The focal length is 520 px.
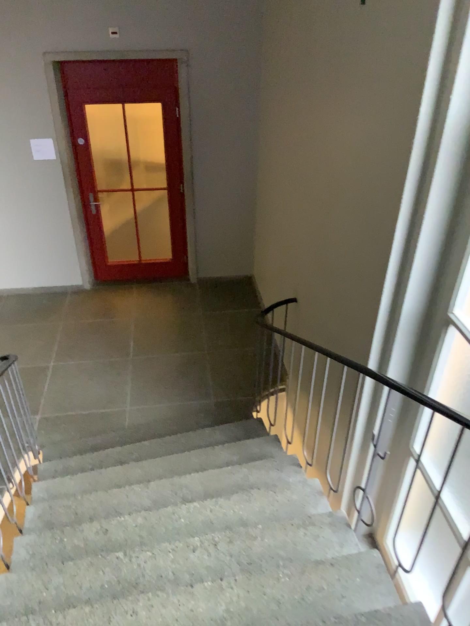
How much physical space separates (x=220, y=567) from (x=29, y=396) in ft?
8.89

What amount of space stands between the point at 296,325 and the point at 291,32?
2.19 metres

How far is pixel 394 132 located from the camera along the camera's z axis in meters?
2.23

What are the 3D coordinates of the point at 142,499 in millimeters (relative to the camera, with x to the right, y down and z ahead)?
(-517, 1083, 2928)

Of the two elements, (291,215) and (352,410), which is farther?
(291,215)

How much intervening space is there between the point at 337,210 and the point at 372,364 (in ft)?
3.21

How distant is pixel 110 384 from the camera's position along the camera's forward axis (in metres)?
4.66

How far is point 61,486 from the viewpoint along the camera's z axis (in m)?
3.22

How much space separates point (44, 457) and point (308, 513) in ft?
6.62

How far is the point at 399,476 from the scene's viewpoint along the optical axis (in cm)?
291

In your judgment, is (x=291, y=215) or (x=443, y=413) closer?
(x=443, y=413)

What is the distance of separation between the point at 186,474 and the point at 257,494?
506 millimetres

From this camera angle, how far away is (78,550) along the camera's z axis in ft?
8.13

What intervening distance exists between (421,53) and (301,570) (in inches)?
83.8

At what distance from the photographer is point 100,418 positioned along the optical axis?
4254 millimetres

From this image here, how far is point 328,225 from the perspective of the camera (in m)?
3.28

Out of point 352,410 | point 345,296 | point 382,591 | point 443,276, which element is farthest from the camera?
point 345,296

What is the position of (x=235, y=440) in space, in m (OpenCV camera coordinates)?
(0.01, 0.94, 3.67)

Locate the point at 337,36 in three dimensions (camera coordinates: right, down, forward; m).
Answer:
(0.56, -1.46, 2.82)

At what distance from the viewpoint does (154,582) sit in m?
2.18

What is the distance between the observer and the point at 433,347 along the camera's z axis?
8.21 ft

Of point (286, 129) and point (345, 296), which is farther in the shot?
point (286, 129)

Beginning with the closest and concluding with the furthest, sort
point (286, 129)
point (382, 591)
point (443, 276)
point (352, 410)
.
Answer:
point (382, 591) → point (443, 276) → point (352, 410) → point (286, 129)
